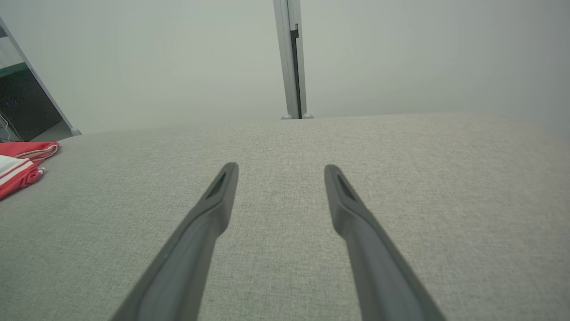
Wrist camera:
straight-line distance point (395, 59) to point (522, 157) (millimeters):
411
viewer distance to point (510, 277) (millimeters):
152
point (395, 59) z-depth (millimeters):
572
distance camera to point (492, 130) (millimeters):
310
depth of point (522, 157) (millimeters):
254
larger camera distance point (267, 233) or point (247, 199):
point (247, 199)
